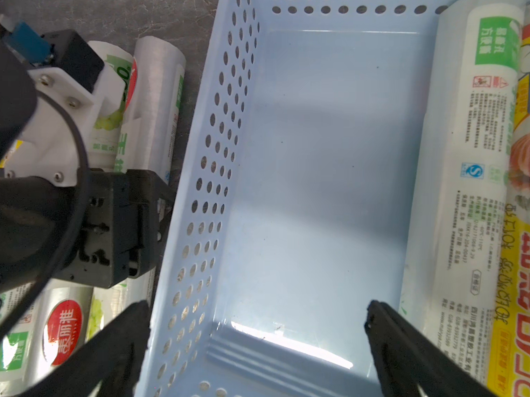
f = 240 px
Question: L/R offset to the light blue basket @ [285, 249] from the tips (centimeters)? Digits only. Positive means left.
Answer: -2.6

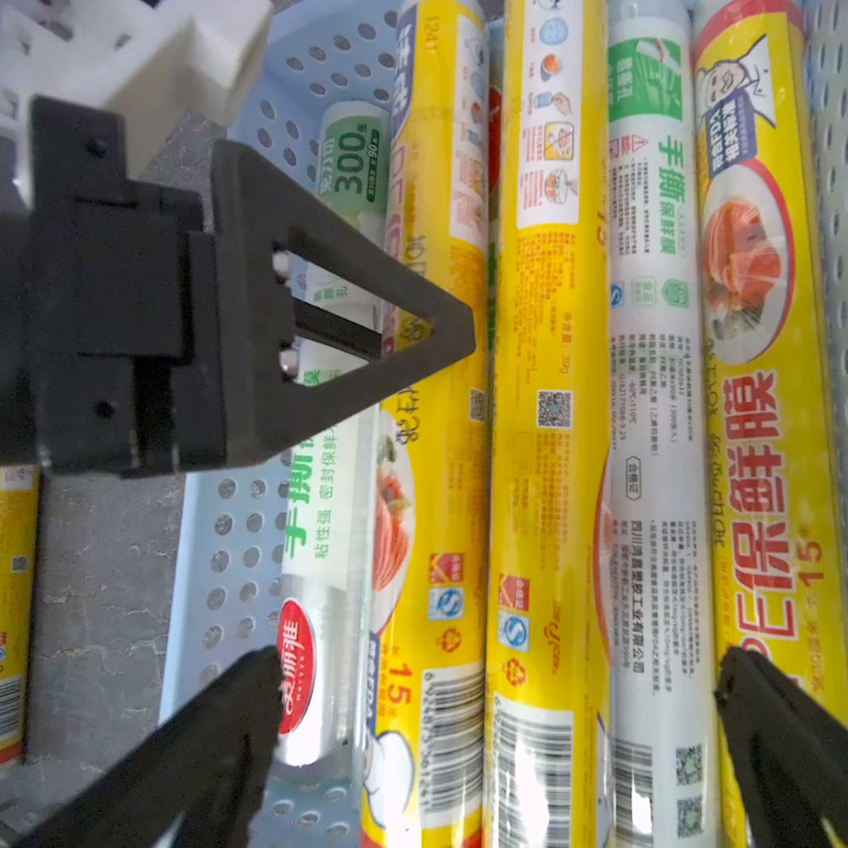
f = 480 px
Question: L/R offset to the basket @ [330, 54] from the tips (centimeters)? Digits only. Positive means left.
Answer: +8.2

